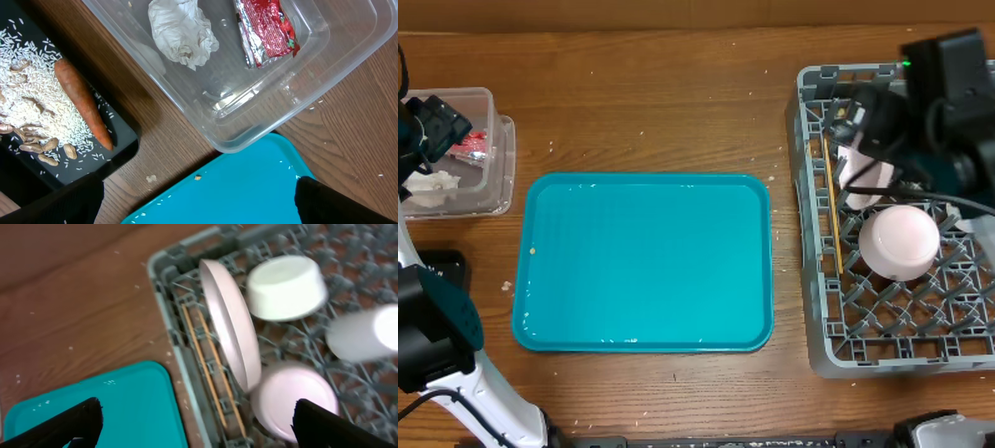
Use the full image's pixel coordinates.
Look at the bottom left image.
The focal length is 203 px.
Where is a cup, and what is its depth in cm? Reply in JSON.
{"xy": [366, 333], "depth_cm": 24.8}
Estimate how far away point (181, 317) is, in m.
0.40
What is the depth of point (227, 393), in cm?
36.3
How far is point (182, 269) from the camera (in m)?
0.40
